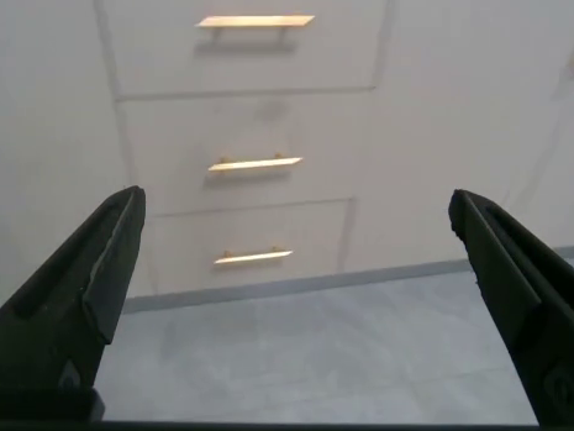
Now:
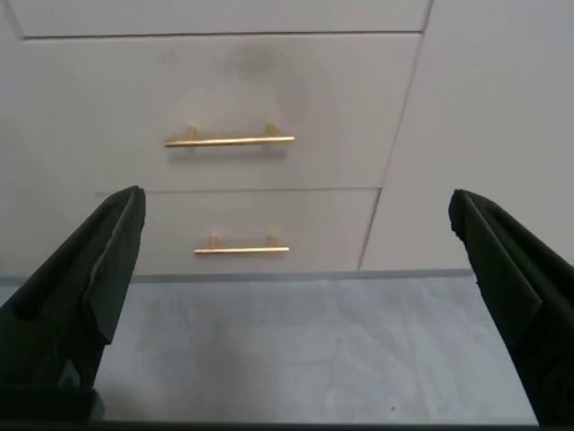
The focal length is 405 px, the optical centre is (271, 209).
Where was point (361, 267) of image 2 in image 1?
[339, 269]
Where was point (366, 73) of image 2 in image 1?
[340, 115]
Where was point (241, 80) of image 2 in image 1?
[262, 123]
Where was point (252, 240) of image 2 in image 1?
[259, 250]
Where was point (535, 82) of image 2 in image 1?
[438, 117]
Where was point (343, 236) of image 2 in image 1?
[326, 241]
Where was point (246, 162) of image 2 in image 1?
[260, 183]
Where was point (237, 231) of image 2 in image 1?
[248, 243]
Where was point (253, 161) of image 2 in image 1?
[265, 181]
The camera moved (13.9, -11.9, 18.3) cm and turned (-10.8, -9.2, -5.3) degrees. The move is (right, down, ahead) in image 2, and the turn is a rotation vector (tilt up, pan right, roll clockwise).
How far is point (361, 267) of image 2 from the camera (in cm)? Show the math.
Same point in image 1: (339, 269)
Lens distortion: small
Corrected for the turn = (339, 269) rotated by (10.8, 9.2, 5.3) degrees = (405, 202)
Shift in y = 202 - 267 = -65 px
Pixels from centre = 202 - 209 = -7 px
Depth = (focal length × move down - pixels from centre × move ahead) / shift = (405 × (-11.9) - (-7) × 18.3) / (-65) = (-4819.5 - (-128.1)) / (-65) = -4691.4 / (-65) = 72.2 cm
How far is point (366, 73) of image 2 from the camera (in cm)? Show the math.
Same point in image 1: (340, 115)
Lens distortion: small
Corrected for the turn = (340, 115) rotated by (10.8, 9.2, 5.3) degrees = (430, 34)
Shift in x = 430 - 366 = 64 px
Pixels from centre = 430 - 271 = 159 px
Depth = (focal length × move right - pixels from centre × move ahead) / shift = (405 × 13.9 - 159 × 18.3) / 64 = (5629.5 - 2909.7) / 64 = 2719.8 / 64 = 42.5 cm
